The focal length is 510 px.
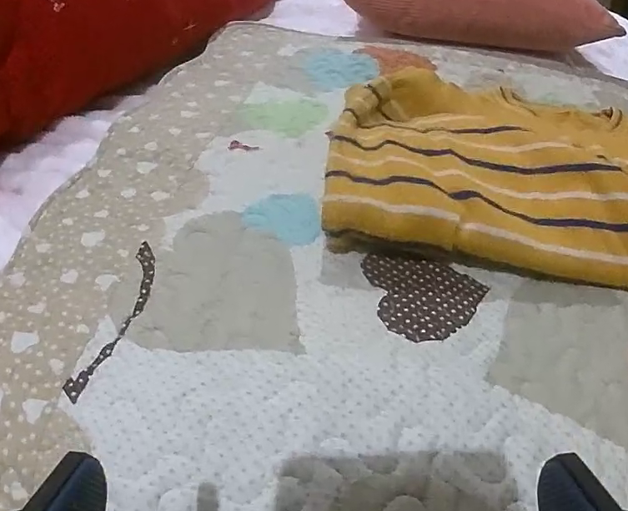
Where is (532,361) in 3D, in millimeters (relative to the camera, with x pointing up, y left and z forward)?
(-51, -109, 235)

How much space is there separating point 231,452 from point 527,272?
203 mm

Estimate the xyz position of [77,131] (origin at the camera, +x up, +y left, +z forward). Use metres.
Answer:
(0.124, 0.228, 0.453)

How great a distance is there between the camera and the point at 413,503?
179mm

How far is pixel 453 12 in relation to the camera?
64.5 cm

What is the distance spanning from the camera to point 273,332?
24.6 centimetres

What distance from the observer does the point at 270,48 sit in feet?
2.019

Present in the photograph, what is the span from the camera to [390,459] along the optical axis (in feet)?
0.634

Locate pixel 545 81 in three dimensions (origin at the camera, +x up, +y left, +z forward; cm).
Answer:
(22.5, -28.9, 57.5)

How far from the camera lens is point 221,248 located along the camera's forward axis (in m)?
0.306

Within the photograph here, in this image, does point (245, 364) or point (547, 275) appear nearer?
point (245, 364)

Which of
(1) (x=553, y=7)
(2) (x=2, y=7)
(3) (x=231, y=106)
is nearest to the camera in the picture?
(2) (x=2, y=7)

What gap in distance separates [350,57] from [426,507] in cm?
52.6

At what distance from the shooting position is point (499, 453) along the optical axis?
0.194 meters

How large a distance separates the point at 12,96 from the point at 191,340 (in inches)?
13.28

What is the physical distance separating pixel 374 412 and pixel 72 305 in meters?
0.174

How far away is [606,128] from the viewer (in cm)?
45.5

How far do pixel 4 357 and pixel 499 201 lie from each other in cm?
29.3

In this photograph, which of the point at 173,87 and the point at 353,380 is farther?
the point at 173,87

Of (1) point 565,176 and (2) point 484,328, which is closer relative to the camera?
(2) point 484,328

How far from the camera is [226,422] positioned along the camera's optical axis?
0.671 ft

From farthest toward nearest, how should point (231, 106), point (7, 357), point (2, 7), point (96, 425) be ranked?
point (231, 106) → point (2, 7) → point (7, 357) → point (96, 425)

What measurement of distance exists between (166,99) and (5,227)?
21.8 centimetres
